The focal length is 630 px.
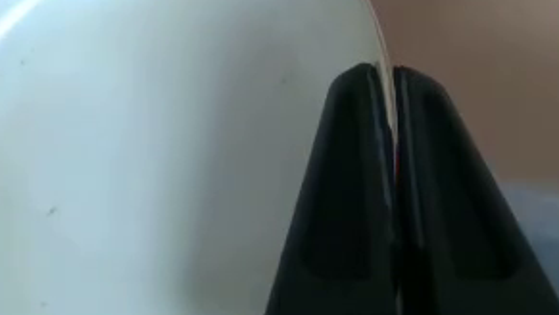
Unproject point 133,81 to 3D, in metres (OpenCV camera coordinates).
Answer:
(-0.043, -0.023, 0.191)

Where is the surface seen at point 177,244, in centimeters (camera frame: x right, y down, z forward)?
(-2.8, 2.4, 18.4)

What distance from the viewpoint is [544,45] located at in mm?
175

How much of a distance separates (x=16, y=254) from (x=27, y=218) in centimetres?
1.1

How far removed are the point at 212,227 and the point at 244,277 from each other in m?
0.017

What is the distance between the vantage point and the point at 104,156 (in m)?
0.194

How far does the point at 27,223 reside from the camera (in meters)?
0.198

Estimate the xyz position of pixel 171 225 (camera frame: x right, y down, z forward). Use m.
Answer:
(-0.030, 0.019, 0.185)

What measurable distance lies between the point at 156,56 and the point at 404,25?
3.10 inches

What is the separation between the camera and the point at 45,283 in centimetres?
19.4

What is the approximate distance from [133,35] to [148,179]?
0.143 ft

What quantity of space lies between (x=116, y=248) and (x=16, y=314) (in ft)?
0.114

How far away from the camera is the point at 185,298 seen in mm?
181

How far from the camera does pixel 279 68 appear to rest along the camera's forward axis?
0.168 metres

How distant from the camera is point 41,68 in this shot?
0.201m

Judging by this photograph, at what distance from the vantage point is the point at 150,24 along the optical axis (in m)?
0.189

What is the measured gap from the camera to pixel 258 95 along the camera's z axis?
17.2 cm

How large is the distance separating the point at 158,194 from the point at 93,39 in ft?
0.172
